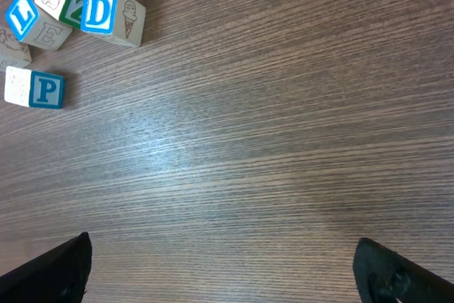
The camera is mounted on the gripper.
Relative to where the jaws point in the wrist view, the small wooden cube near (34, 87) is 2.7 centimeters up.
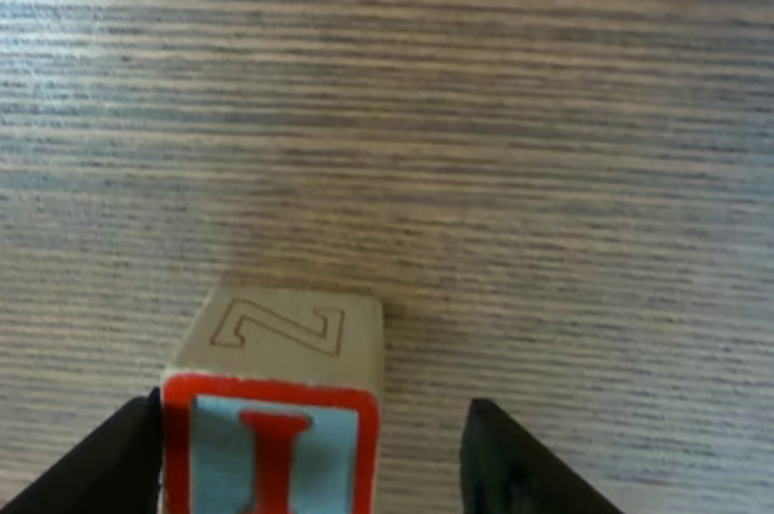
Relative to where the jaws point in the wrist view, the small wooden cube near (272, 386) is 1.3 centimeters up.
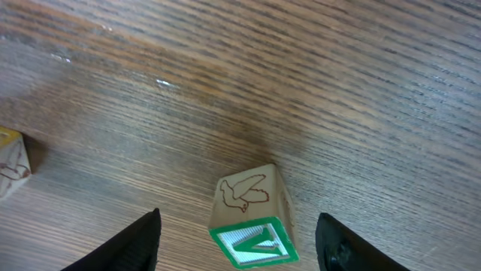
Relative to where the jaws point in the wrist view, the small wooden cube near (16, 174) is 0.2 centimeters up.
